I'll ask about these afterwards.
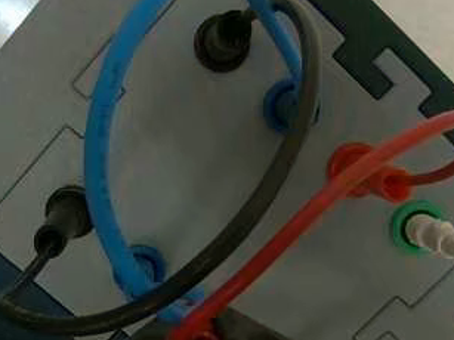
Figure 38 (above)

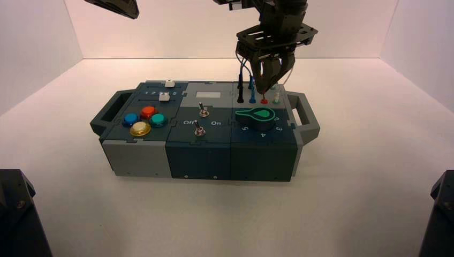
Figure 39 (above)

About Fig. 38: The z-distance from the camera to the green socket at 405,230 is 167 millimeters.
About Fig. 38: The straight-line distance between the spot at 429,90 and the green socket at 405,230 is 36 millimeters.
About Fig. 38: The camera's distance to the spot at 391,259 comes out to 170 millimeters.
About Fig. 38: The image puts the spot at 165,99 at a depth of 160 millimeters.
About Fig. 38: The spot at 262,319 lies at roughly 170 millimeters from the camera.
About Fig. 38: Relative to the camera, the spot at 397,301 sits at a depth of 172 millimeters.
